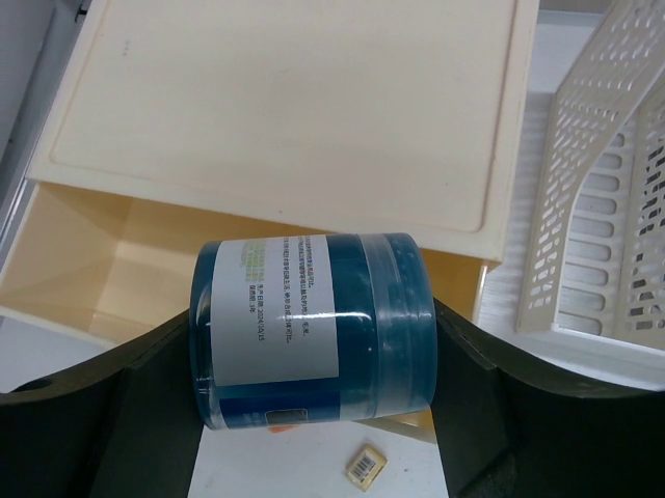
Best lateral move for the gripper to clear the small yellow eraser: left.
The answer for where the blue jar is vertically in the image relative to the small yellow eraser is up.
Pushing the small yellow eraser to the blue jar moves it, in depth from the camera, closer
